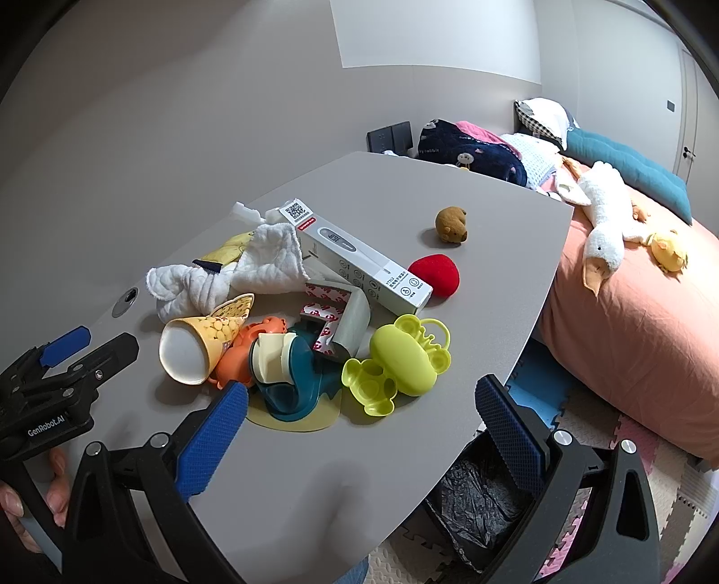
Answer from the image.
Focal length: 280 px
which farther the orange toy at pixel <235, 365> vs the red sponge at pixel <436, 274>	The red sponge
the teal holder at pixel <287, 382> camera depth	0.18 meters
the brown plush at pixel <451, 224> vs the long thermometer box at pixel <359, 265> depth delta	0.05 meters
the spot at pixel <426, 416> depth estimate	0.18 meters
depth to the green frog case at pixel <399, 359>	0.18 meters
depth reading for the spot at pixel <177, 413>	0.19 meters
which farther the spot at pixel <198, 382> vs the spot at pixel <152, 386>	The spot at pixel <152, 386>
measured depth of the spot at pixel <511, 235>	0.30 meters
